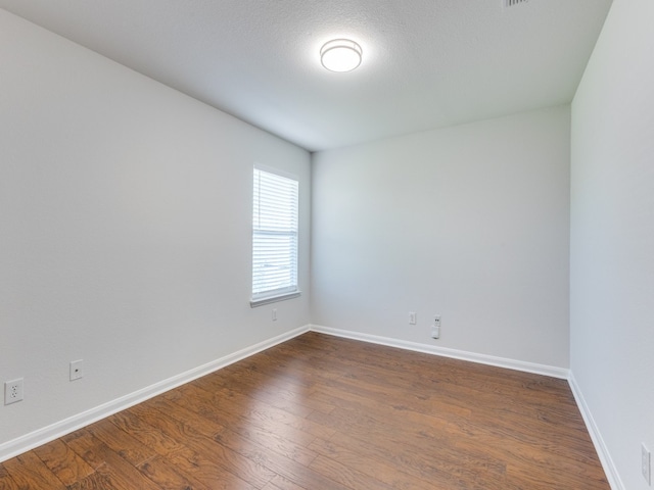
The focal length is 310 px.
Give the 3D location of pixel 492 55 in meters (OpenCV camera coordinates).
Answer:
(1.10, -1.27, 2.08)

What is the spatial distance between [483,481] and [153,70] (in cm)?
335

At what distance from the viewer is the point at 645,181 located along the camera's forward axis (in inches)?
49.9

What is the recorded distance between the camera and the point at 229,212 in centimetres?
310

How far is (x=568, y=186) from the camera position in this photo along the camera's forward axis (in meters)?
2.78

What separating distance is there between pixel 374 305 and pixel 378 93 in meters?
2.35

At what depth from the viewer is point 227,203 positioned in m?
3.07

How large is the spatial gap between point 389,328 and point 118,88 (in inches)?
134

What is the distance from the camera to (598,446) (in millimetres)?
1807

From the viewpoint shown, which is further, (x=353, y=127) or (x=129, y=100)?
(x=353, y=127)

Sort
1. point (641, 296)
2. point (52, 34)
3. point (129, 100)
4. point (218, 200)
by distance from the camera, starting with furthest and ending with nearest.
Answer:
point (218, 200)
point (129, 100)
point (52, 34)
point (641, 296)

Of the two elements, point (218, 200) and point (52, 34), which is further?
point (218, 200)

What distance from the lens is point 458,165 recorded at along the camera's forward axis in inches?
130

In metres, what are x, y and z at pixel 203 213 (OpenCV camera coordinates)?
(-1.13, -0.29, 2.85)

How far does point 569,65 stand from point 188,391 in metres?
3.77

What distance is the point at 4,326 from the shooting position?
1.73 meters

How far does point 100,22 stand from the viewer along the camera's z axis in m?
1.82

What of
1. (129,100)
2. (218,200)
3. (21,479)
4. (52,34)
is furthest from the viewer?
(218,200)

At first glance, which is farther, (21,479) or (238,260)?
(238,260)

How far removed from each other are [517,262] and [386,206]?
1.48 metres

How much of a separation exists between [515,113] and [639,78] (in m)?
1.82

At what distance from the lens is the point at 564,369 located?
280 centimetres

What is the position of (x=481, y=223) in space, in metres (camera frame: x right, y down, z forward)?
(1.58, -0.22, 3.18)
